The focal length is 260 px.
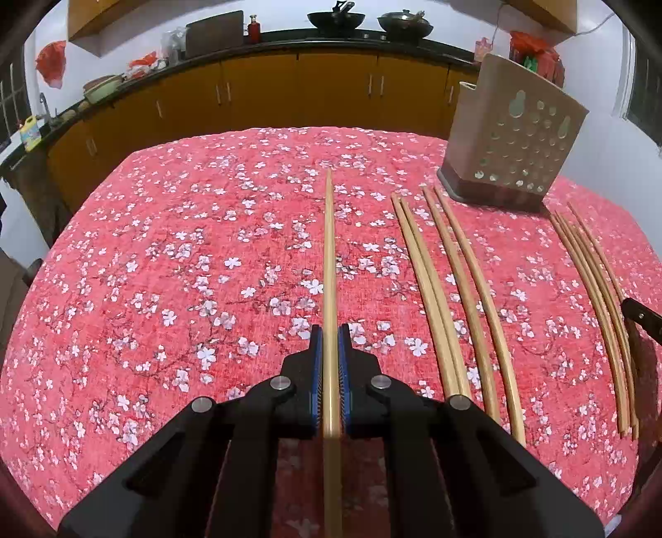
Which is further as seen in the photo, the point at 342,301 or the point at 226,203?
the point at 226,203

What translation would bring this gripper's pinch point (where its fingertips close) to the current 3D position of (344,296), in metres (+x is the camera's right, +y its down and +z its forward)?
(0.008, -0.019, 0.016)

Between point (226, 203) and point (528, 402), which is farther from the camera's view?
point (226, 203)

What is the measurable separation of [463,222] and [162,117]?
61.16 inches

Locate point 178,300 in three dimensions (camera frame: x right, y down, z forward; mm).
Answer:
(-96, 20, 140)

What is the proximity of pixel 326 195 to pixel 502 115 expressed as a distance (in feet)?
0.542

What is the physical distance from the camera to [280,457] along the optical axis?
0.090m

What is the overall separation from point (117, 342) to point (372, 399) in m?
0.157

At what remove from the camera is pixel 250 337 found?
0.128 metres

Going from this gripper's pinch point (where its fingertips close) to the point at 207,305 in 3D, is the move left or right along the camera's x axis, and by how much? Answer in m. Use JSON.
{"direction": "left", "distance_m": 0.073}

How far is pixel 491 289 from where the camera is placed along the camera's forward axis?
0.492 feet

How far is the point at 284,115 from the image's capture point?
3.683ft

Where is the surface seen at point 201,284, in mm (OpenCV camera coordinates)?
(-82, 10, 148)

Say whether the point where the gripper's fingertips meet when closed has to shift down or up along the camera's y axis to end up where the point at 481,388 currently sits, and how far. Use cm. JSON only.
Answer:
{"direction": "down", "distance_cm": 3.0}

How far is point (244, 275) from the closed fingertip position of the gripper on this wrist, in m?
0.066

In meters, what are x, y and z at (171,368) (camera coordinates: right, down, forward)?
(-0.086, 0.054, 0.112)

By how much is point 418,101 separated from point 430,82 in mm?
130

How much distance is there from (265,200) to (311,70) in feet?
3.764

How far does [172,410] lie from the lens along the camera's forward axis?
9.8 cm

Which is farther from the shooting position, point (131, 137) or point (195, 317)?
point (131, 137)

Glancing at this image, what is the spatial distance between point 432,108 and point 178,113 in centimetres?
136.9

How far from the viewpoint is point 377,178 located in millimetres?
228

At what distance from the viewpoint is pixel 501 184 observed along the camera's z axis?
196 mm

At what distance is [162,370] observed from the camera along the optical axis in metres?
0.111

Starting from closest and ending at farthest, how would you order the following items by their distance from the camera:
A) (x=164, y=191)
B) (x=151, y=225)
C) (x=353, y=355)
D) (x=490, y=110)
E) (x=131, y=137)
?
(x=353, y=355), (x=490, y=110), (x=151, y=225), (x=164, y=191), (x=131, y=137)

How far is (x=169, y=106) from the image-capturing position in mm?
968

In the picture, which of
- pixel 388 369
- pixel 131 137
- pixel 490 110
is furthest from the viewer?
pixel 131 137
